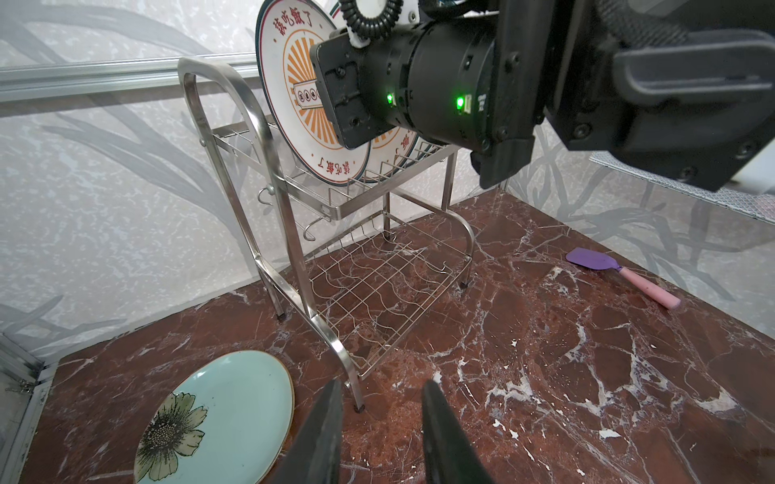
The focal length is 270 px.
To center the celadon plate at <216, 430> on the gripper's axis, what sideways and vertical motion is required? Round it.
Go 24 cm to the left and 31 cm down.
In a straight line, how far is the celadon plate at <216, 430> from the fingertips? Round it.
The gap is 43 cm.
